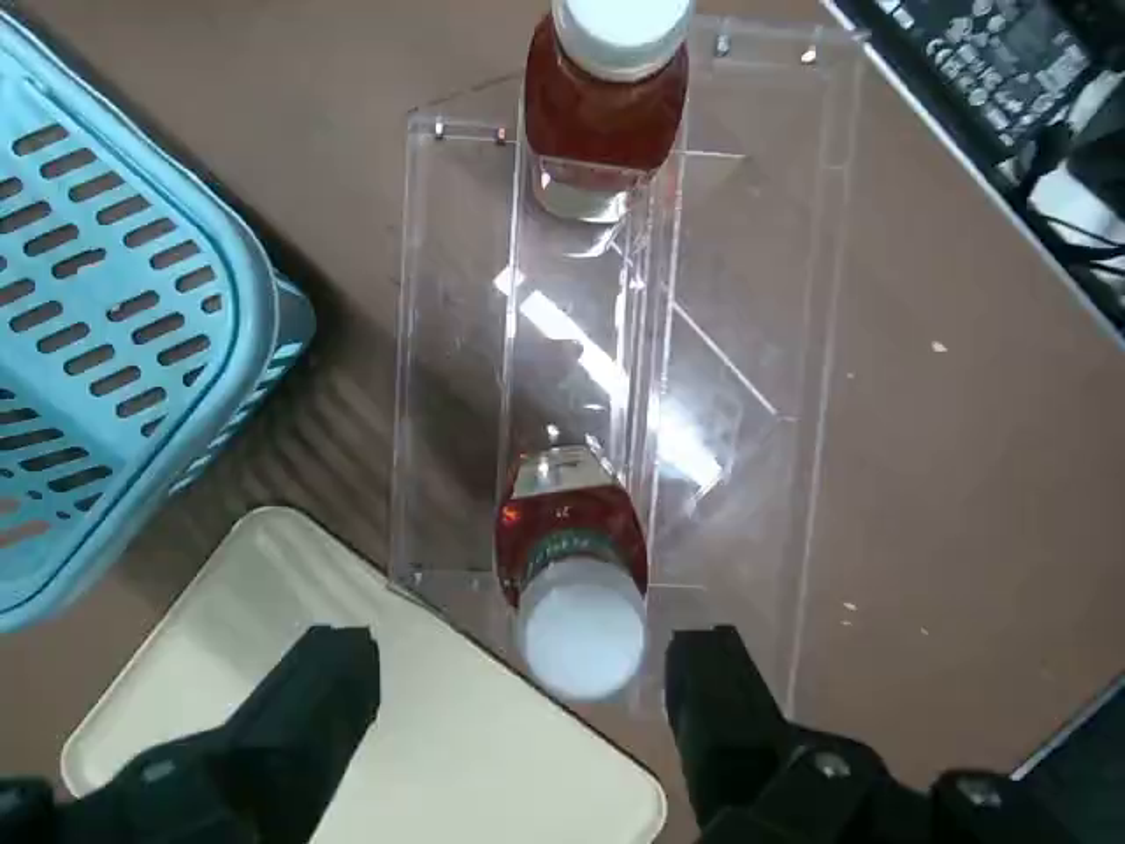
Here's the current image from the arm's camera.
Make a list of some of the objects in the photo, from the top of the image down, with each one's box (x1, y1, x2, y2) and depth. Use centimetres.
- bottle with white cap: [524, 0, 693, 223], 21.1 cm
- black circuit board: [875, 0, 1092, 153], 44.7 cm
- blue plastic basket: [0, 12, 315, 629], 45.4 cm
- clear acrylic stand: [392, 18, 861, 747], 47.1 cm
- bottle with white cap: [496, 445, 649, 700], 22.7 cm
- beige plastic tray: [62, 508, 666, 844], 49.5 cm

